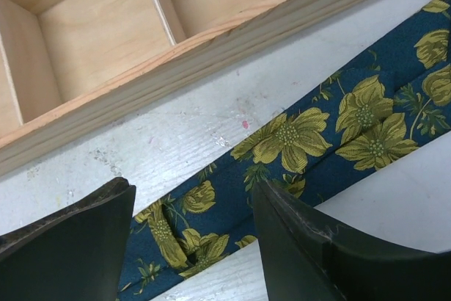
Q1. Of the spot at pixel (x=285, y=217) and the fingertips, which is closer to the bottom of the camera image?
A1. the spot at pixel (x=285, y=217)

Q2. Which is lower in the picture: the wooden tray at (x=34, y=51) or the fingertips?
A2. the fingertips

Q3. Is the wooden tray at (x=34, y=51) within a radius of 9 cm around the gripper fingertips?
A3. no

